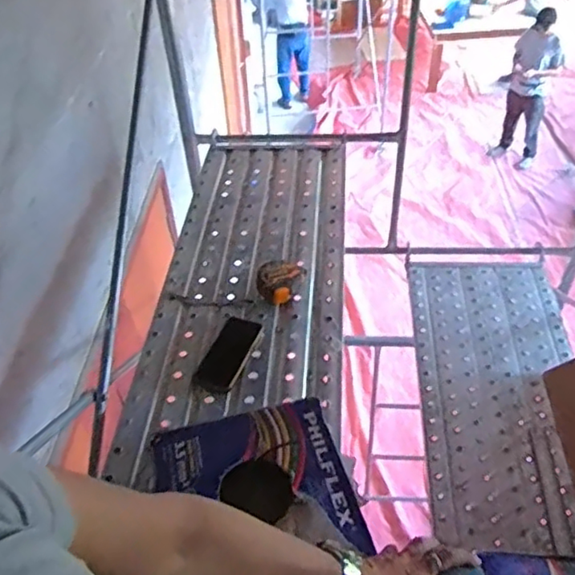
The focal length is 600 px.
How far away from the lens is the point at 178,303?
1230 mm

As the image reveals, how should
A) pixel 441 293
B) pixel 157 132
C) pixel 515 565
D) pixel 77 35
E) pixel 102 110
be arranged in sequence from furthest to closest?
pixel 157 132 > pixel 441 293 > pixel 102 110 > pixel 77 35 > pixel 515 565

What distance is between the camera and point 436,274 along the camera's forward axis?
186.3 cm

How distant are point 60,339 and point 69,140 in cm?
49.1

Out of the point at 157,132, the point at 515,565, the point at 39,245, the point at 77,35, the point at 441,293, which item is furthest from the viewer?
the point at 157,132

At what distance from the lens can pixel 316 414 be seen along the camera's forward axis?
912 mm

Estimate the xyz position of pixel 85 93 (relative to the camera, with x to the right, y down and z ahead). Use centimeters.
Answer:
(-51.0, -49.0, 151.7)

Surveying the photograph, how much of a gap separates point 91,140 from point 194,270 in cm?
57.8

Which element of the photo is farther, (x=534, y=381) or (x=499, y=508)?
(x=534, y=381)

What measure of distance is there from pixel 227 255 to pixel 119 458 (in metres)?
0.516

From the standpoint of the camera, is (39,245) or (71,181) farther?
(71,181)

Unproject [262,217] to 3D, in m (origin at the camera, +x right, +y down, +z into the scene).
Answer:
(-0.060, -0.165, 1.414)

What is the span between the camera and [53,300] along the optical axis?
1.358 m

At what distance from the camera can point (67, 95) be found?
1402mm

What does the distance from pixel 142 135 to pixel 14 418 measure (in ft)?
3.826

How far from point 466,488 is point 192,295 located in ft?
2.472

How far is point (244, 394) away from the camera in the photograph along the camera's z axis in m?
1.050

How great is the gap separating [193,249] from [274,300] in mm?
274

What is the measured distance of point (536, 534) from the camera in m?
1.264

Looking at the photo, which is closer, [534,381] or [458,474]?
[458,474]

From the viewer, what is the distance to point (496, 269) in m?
1.861

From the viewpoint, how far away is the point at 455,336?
5.518 feet

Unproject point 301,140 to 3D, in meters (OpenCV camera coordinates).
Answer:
(0.039, -0.411, 1.686)
